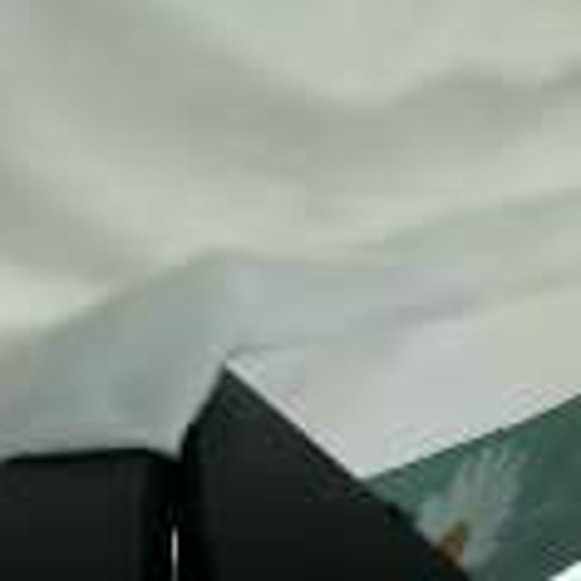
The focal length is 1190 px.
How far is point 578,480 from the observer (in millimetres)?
631

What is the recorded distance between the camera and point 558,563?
67.4cm

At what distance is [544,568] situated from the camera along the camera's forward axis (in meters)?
0.66

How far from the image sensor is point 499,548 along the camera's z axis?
1.920 feet
